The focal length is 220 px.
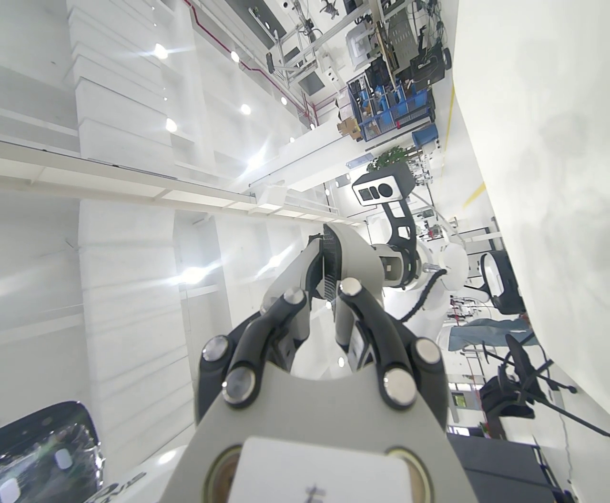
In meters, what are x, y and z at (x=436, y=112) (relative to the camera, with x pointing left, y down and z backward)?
(-2.165, -2.345, -4.044)

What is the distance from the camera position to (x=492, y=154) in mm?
359

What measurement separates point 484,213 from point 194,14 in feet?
22.149

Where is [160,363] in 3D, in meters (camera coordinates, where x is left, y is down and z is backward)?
(2.875, 2.263, -3.755)

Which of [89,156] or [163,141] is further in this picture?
[163,141]

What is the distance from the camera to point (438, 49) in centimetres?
272.2

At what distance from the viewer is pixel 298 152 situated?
5.570 meters

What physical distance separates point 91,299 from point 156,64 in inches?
158.52

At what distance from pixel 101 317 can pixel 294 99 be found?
698.1 centimetres

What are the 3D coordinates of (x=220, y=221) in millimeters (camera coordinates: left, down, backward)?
(2391, -324, -4947)

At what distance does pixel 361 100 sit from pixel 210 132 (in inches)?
131.08

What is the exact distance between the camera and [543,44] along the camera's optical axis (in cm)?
18.2

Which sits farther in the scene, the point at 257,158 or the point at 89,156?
the point at 257,158

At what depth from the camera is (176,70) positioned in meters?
4.026

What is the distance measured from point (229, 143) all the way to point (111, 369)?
4808 mm

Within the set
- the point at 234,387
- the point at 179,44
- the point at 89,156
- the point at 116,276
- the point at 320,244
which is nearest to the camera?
the point at 234,387

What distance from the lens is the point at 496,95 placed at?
0.295 meters

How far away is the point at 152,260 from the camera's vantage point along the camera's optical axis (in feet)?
13.056

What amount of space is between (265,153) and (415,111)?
12.969 ft

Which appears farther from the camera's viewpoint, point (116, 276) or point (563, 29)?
point (116, 276)

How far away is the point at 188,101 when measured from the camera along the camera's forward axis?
412.0 centimetres

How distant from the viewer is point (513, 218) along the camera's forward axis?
34.7 cm

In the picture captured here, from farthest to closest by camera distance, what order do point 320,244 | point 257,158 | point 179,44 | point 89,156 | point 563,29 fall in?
point 257,158, point 179,44, point 89,156, point 563,29, point 320,244
